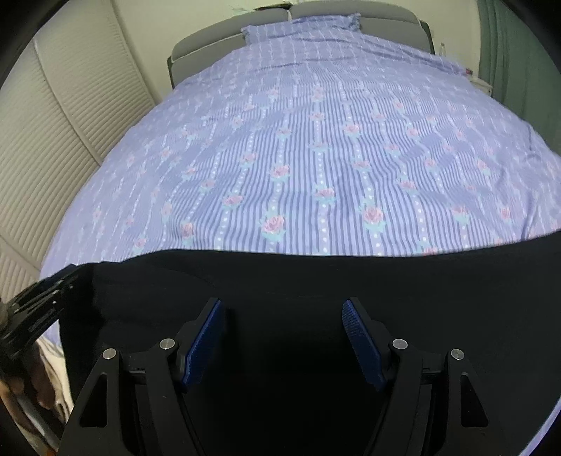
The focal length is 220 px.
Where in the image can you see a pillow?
[301, 25]

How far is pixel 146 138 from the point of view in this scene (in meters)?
0.502

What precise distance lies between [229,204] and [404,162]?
218 millimetres

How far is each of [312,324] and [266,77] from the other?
28.54 inches

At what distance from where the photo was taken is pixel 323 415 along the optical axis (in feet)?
0.318

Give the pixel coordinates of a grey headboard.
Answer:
(207, 46)

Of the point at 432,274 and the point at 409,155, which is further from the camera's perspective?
the point at 409,155

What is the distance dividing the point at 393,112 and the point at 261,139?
23.5 centimetres

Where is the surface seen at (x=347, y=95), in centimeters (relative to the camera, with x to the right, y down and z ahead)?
(13.0, -29.4, 35.2)

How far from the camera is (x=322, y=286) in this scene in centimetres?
14.8

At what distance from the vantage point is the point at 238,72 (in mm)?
704

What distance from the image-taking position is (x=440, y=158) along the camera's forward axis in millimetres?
218

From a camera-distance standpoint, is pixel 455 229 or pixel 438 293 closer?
pixel 438 293

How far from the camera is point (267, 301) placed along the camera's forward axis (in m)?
0.143

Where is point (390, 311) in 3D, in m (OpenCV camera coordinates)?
(0.072, 0.047, 0.127)

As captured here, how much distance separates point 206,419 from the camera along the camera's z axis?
10.1cm

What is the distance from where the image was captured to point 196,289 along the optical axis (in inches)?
6.36

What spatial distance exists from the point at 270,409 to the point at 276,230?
152 mm

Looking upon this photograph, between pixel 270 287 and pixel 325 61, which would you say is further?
pixel 325 61

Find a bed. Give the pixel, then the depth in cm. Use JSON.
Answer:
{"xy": [315, 147], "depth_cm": 26.6}
